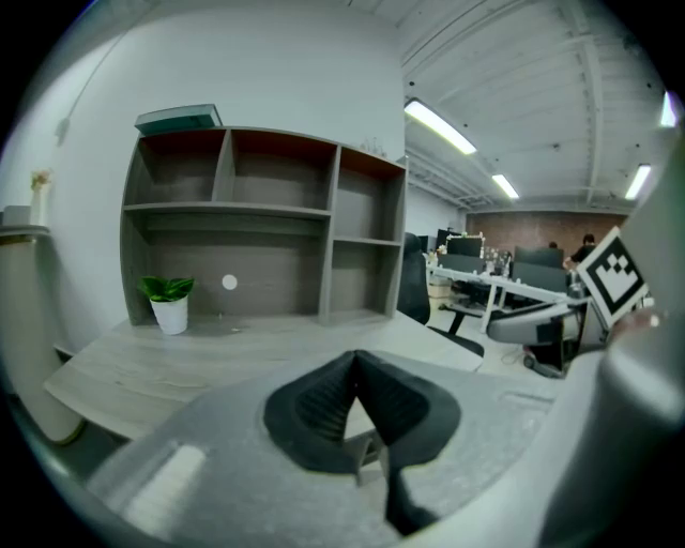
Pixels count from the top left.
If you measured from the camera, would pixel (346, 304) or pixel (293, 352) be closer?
pixel (293, 352)

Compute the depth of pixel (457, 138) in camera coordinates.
53.3 in

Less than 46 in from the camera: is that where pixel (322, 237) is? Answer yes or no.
yes

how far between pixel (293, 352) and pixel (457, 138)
97.1 in

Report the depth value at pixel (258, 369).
10.5 in

